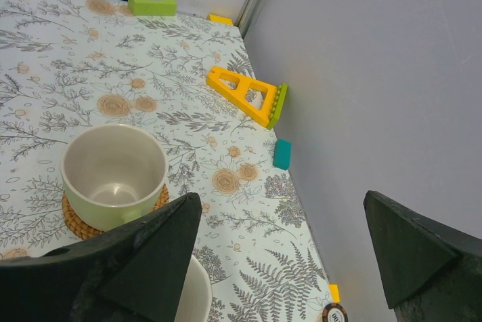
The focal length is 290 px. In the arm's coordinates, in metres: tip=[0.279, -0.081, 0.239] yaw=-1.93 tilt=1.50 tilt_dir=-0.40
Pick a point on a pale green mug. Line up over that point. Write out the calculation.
Pale green mug: pixel (114, 164)
Spot straight below the gripper: (186, 289)
Gap right in the image ~ -0.103 m
Gap up in the image ~ 0.097 m
Image right, in the arm's axes = (cos(yaw), sin(yaw)) = (cos(-1.93), sin(-1.93)) = (-0.352, -0.936)
Image up, in the arm's axes = (-sin(yaw), cos(yaw)) = (0.936, -0.352)
Move = gap right * image right + gap up * image up = -0.103 * (-0.352, -0.936) + 0.097 * (0.936, -0.352) = (0.127, 0.062) m
Target = tip + move = (0.279, -0.081) + (0.127, 0.062) = (0.406, -0.019) m
Distance to move = sqrt(0.127**2 + 0.062**2) = 0.141 m
Already lined up (within 0.02 m)? 0.141 >= 0.02, so no
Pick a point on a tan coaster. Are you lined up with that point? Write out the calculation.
Tan coaster: pixel (82, 230)
Spot straight below the gripper: (186, 289)
Gap right in the image ~ -0.116 m
Gap up in the image ~ 0.043 m
Image right, in the arm's axes = (cos(yaw), sin(yaw)) = (cos(-1.93), sin(-1.93)) = (-0.352, -0.936)
Image up, in the arm's axes = (-sin(yaw), cos(yaw)) = (0.936, -0.352)
Move = gap right * image right + gap up * image up = -0.116 * (-0.352, -0.936) + 0.043 * (0.936, -0.352) = (0.081, 0.093) m
Target = tip + move = (0.279, -0.081) + (0.081, 0.093) = (0.360, 0.012) m
Distance to move = sqrt(0.081**2 + 0.093**2) = 0.123 m
Lined up (within 0.02 m)? 0.123 >= 0.02, so no
